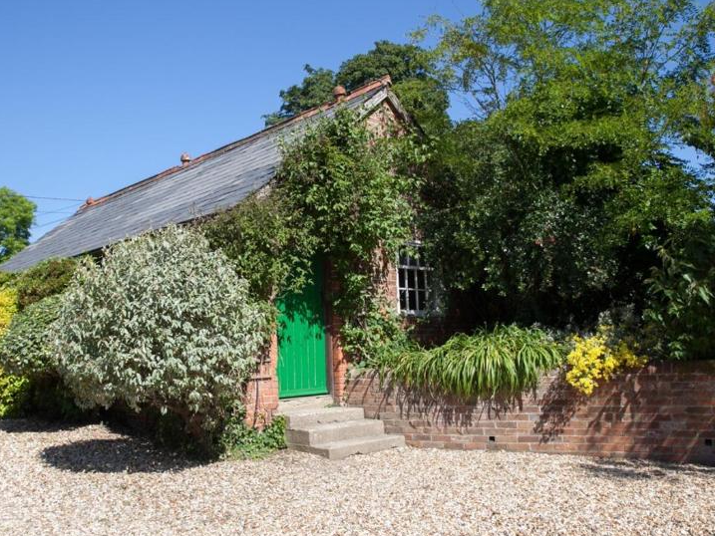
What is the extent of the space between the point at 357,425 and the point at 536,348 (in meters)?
2.48

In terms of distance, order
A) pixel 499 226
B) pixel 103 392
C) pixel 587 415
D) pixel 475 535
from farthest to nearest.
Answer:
1. pixel 499 226
2. pixel 587 415
3. pixel 103 392
4. pixel 475 535

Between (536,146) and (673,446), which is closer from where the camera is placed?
(673,446)

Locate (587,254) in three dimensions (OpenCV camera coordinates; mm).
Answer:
(3098, -179, 9523)

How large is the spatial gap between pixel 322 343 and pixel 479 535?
4.90 m

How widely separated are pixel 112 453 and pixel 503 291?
227 inches

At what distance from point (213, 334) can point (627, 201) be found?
5.64 m

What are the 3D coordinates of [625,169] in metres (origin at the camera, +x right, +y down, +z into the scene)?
(3.60, -1.32, 9.56)

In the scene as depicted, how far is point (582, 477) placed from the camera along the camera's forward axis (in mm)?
7247

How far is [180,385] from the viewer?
6.97 m

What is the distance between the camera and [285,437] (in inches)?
344

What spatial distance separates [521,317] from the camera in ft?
34.2

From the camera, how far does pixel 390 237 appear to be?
10.1m

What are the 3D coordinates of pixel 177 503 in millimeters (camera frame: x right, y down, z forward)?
(-1686, 2202, 6306)

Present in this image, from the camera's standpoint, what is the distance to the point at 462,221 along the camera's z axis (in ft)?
34.0

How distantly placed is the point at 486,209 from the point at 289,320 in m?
3.20

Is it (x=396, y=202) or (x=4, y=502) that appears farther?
(x=396, y=202)

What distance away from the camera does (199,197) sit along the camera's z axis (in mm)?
11141

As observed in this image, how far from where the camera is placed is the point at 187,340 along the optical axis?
7098 mm

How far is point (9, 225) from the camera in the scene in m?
36.1

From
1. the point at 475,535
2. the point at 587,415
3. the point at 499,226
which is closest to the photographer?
the point at 475,535

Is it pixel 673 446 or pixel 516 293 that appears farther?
pixel 516 293

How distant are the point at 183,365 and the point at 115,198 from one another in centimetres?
1281
